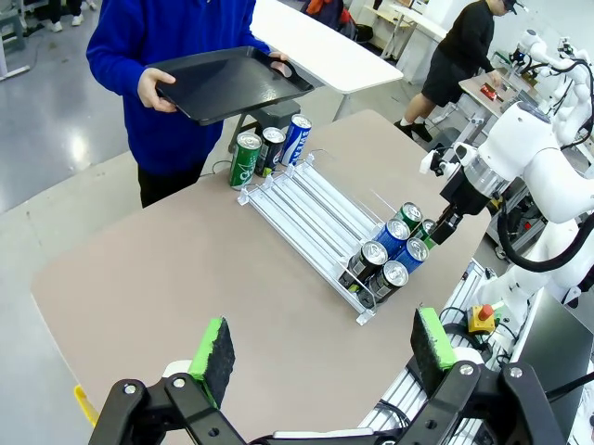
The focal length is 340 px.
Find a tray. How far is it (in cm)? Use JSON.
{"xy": [221, 83], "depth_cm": 69.4}
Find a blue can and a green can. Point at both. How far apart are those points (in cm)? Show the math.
Blue can: at (394, 234), depth ≈ 62.2 cm
Green can: at (409, 212), depth ≈ 66.8 cm
Gap in the image plane ≈ 6.3 cm
Depth gap = 66.8 − 62.2 = 4.6 cm
Straight-line distance = √(gap in the image plane² + depth gap²) = √(6.3² + 4.6²) = 7.8 cm
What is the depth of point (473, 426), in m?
0.712
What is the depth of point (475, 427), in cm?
71.1
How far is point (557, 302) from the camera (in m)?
0.979
